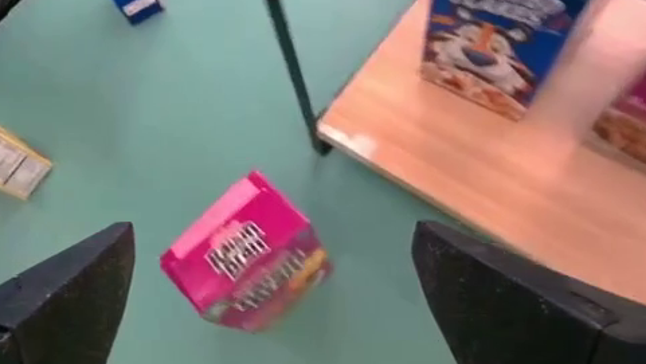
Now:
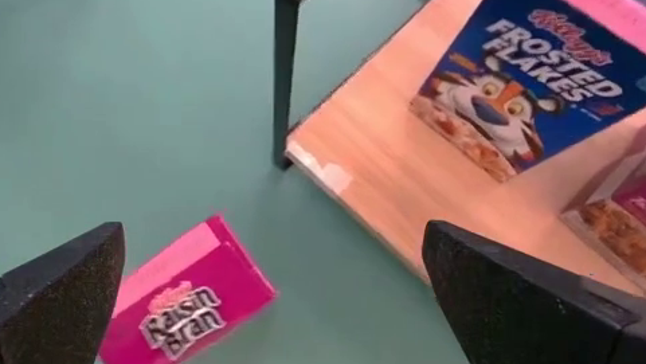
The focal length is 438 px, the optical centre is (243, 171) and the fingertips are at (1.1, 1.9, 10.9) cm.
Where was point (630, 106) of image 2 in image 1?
[573, 14]
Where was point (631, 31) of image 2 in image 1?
out of view
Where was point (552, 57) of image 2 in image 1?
out of view
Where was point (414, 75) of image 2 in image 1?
[417, 48]
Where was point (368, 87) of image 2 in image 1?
[381, 67]
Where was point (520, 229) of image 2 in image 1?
[544, 158]
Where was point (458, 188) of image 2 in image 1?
[480, 136]
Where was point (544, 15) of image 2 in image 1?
out of view
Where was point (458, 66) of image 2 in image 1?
[440, 24]
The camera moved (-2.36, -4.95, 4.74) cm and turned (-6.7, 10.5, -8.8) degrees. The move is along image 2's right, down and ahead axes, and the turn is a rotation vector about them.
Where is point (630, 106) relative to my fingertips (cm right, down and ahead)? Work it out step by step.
Match in image 1: (573, 14)
Lens distortion: small
Corrected for the turn = (573, 14) rotated by (6.7, -10.5, 8.8) degrees = (493, 19)
Parallax in x = 493 − 630 = -137 px
Pixels from centre = 493 − 243 = 250 px
Depth = (focal length × move right − pixels from centre × move ahead) ÷ parallax = (438 × (-2.36) − 250 × 4.74) ÷ (-137) = (-1033.68 − 1185) ÷ (-137) = -2218.68 ÷ (-137) = 16.2 cm
Right of the camera ≈ 14.6 cm
Down from the camera ≈ -2.4 cm
From the fingertips = (right, down, depth) − fingertips = (14.6, -2.4, 16.2) − (1.1, 1.9, 10.9) = (13.5, -4.3, 5.3) cm
Between the fingers? no
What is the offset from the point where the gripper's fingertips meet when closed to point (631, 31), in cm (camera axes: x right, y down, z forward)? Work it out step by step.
Match in image 1: out of view, so can't triangulate
Depth ≈ 15.0 cm
Right of the camera ≈ 13.5 cm
Down from the camera ≈ -4.9 cm
From the fingertips = (right, down, depth) − fingertips = (13.5, -4.9, 15.0) − (1.1, 1.9, 10.9) = (12.4, -6.8, 4.1) cm
Between the fingers? no
